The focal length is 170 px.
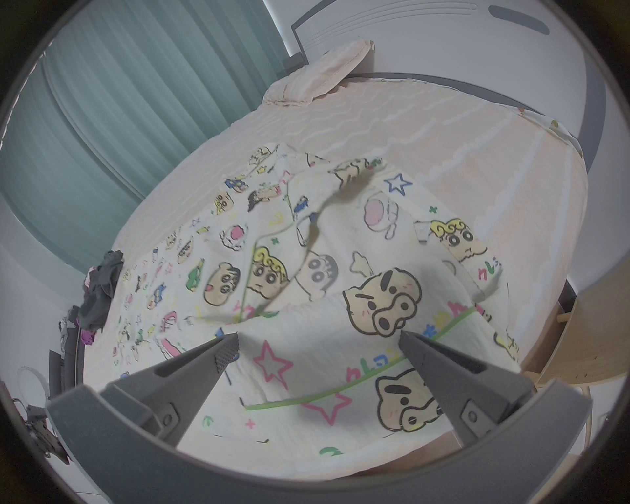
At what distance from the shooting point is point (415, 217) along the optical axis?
0.13 m

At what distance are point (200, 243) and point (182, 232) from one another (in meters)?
0.11

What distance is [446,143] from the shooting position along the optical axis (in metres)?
0.17

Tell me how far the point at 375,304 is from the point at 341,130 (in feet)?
1.03

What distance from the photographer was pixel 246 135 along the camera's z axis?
51.1cm

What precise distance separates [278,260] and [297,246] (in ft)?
0.07

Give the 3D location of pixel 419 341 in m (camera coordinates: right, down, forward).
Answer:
(0.048, 0.041, 0.065)

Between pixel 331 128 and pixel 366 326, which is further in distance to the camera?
pixel 331 128

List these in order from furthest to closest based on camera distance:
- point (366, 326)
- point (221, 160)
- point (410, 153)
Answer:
point (221, 160) → point (410, 153) → point (366, 326)

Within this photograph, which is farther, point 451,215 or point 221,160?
point 221,160

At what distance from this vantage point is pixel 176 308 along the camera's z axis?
181mm

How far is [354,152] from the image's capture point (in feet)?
0.72

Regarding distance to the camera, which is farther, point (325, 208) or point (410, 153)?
point (410, 153)

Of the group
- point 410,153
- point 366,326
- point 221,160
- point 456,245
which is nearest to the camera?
point 366,326

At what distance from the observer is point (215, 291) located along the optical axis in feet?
0.53

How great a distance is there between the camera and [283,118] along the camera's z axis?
0.45 metres

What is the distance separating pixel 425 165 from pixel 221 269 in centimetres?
26.7

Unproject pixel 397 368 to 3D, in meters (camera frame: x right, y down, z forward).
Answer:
(0.042, 0.058, 0.070)

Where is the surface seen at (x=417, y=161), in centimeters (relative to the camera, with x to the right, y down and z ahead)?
(12.5, -10.9, 17.2)

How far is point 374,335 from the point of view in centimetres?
8.1

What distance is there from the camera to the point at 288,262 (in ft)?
0.49

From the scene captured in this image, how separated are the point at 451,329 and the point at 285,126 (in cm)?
51.5

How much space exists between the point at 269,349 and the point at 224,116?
1.63 meters
